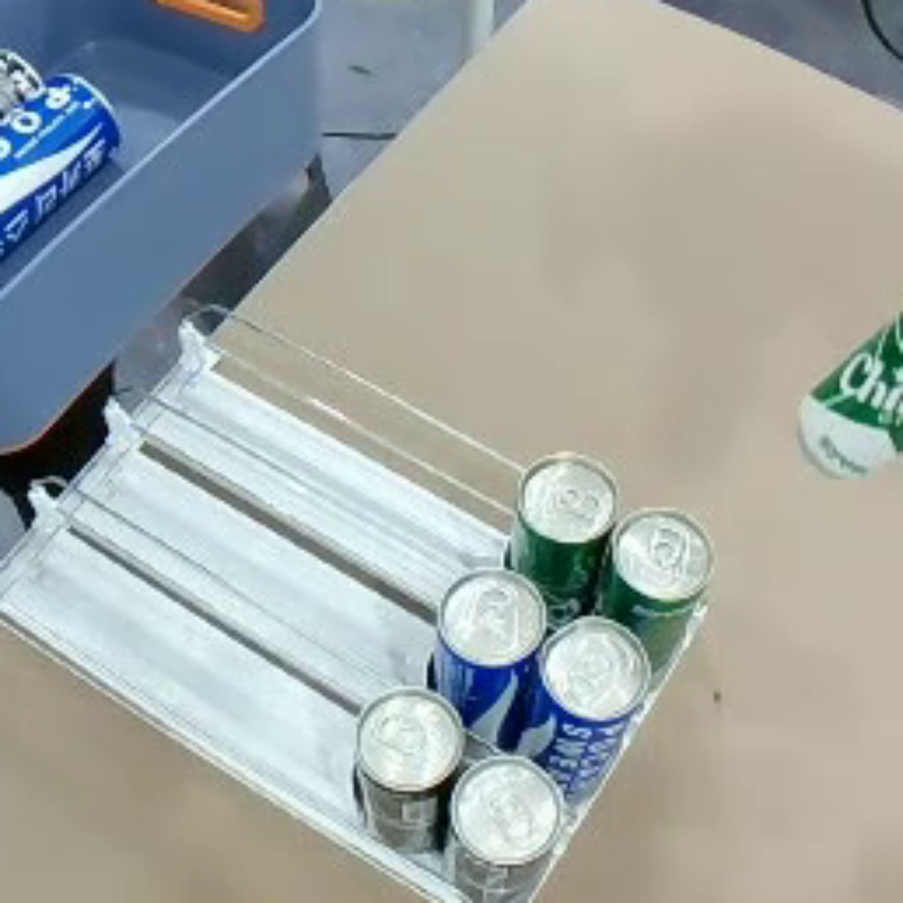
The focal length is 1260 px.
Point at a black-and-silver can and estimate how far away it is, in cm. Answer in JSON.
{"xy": [502, 852], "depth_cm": 56.1}
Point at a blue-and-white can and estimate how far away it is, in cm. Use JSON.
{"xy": [589, 698], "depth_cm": 57.4}
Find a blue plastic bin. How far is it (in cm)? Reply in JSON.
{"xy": [201, 50], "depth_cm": 65.1}
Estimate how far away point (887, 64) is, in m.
2.29
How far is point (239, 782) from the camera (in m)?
0.70
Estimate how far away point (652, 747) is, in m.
0.71
